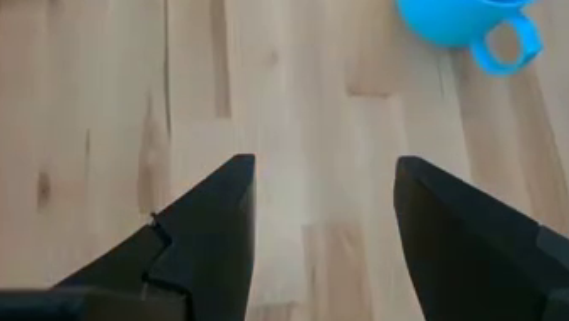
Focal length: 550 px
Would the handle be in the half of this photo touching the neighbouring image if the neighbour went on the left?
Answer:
No
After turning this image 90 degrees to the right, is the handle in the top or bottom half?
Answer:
Bottom
